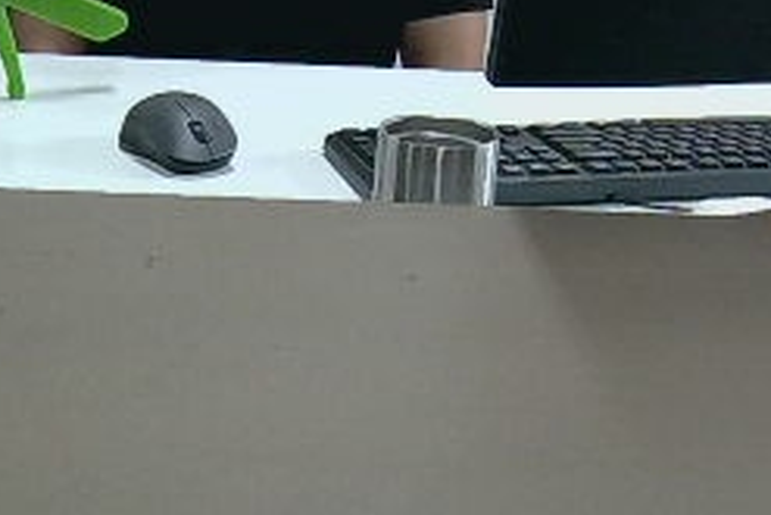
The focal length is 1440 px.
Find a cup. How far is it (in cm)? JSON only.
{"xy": [435, 160], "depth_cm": 66.1}
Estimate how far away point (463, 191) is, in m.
0.662
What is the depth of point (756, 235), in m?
0.618
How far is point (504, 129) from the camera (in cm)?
106.7
